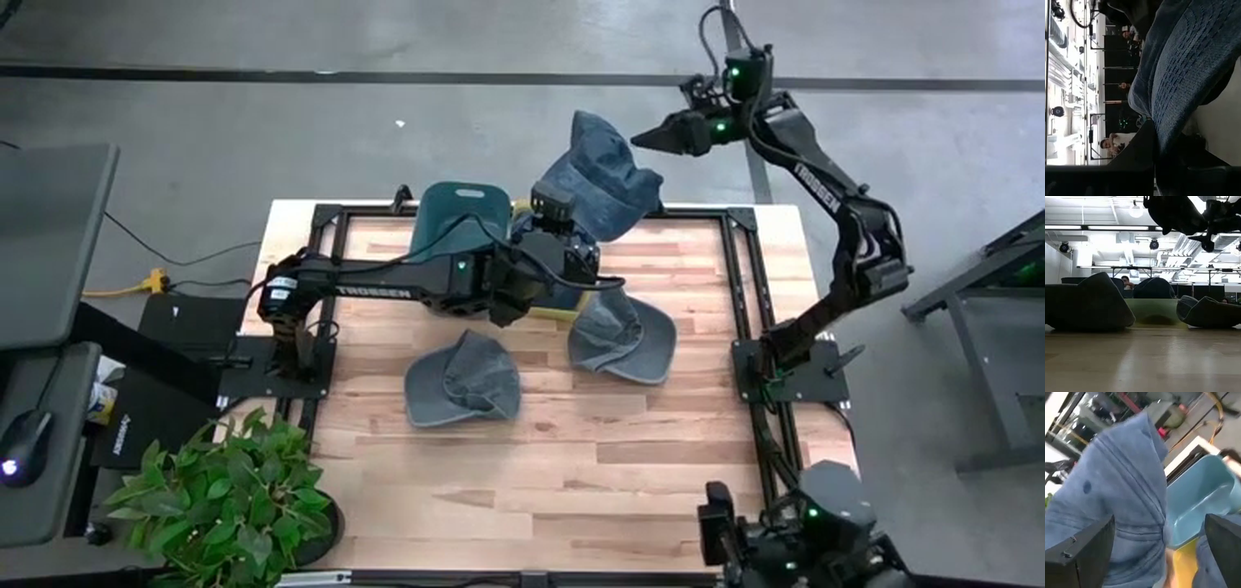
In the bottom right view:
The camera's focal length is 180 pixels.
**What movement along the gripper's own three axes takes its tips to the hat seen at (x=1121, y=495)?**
2.7 cm left, 1.1 cm up and 1.4 cm forward

